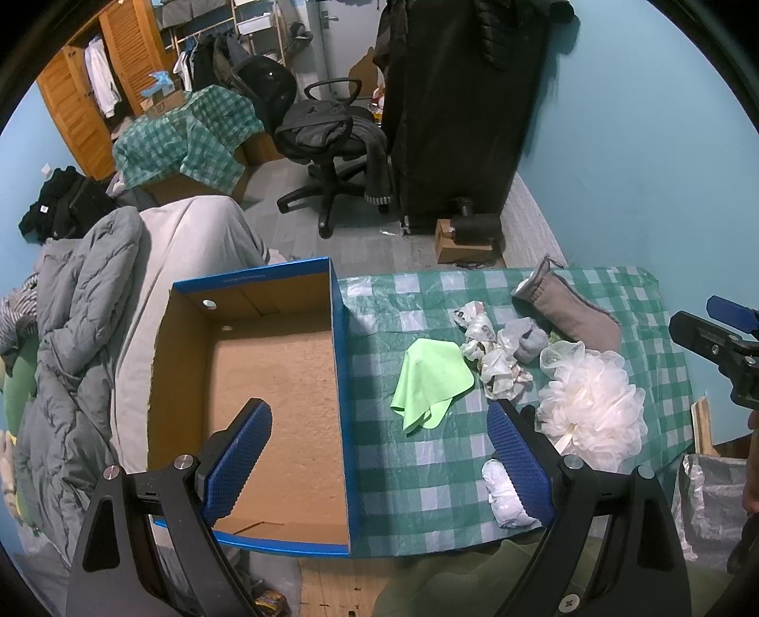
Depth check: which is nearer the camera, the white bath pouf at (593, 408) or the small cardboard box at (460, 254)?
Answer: The white bath pouf
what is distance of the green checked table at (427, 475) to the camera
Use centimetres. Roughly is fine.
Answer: About 31 cm
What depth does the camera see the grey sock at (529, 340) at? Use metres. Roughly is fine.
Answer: About 0.34 m
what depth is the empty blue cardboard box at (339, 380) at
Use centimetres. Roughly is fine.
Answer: About 28 cm
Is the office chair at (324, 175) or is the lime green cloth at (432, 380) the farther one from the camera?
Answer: The office chair
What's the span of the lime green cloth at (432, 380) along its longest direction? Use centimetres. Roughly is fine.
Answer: About 12 cm
